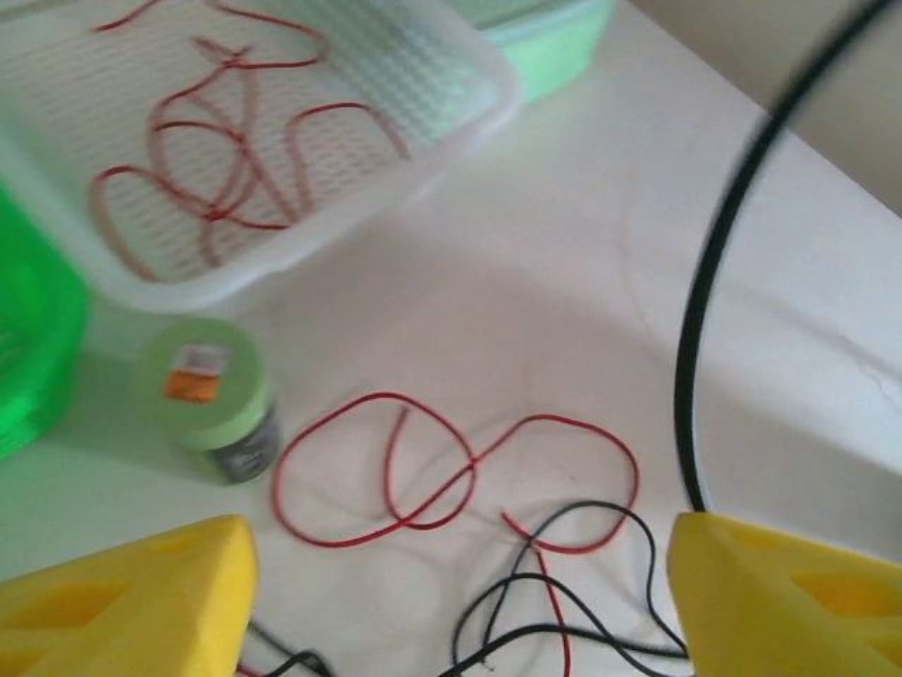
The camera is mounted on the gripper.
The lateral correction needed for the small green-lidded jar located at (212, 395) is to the left.
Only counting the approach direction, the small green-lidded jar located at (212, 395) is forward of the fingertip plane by 11 cm.
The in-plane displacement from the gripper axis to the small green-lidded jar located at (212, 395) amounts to 10 cm to the left and 4 cm down.
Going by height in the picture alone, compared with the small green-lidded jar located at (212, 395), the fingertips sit lower.
